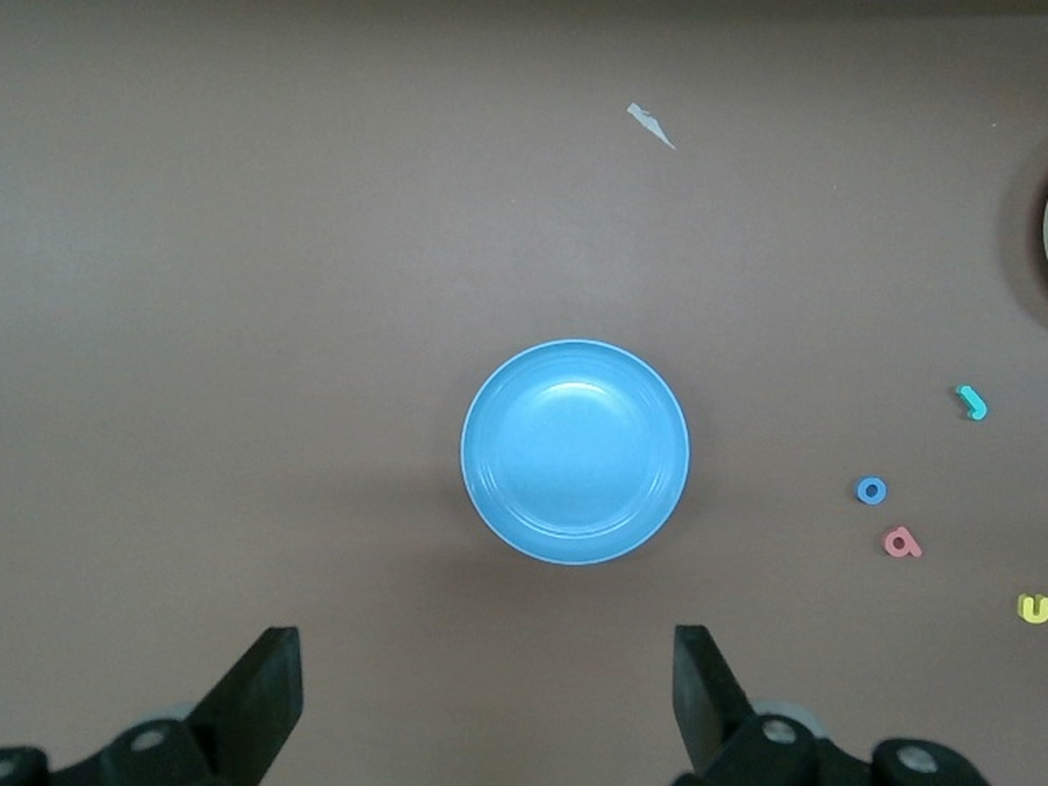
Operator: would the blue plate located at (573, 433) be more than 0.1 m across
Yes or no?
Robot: yes
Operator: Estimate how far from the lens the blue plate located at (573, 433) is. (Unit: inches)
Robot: 22.3 in
